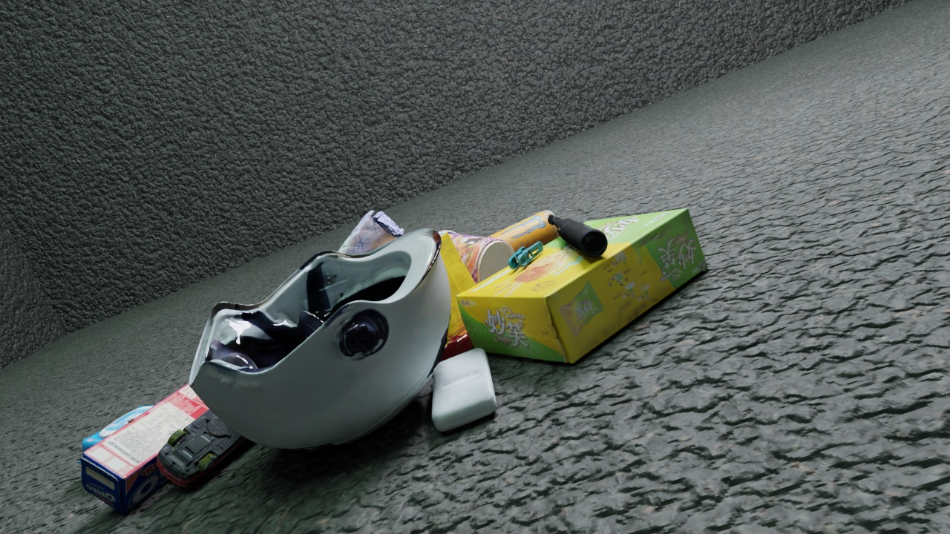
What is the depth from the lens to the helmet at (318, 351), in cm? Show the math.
Edge pixels: (191, 388), (443, 262)
Physical span parallel to the image plane ≈ 26.7 cm
Span in pixels = sqrt((443 - 191)^2 + (388 - 262)^2) = 282 px
Focal length ≈ 680 px
Depth = focal length * physical span / span in pixels = 680 * 26.7 / 282 = 64.4 cm
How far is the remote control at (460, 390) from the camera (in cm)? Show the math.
Edge pixels: (464, 352), (464, 425)
Physical span parallel to the image plane ≈ 6.7 cm
Span in pixels = 425 - 352 = 73 px
Depth = focal length * physical span / span in pixels = 680 * 6.7 / 73 = 62.4 cm
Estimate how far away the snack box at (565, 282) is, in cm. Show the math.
Edge pixels: (472, 345), (691, 221)
Physical span parallel to the image plane ≈ 25.9 cm
Span in pixels = sqrt((691 - 472)^2 + (345 - 221)^2) = 252 px
Depth = focal length * physical span / span in pixels = 680 * 25.9 / 252 = 69.9 cm
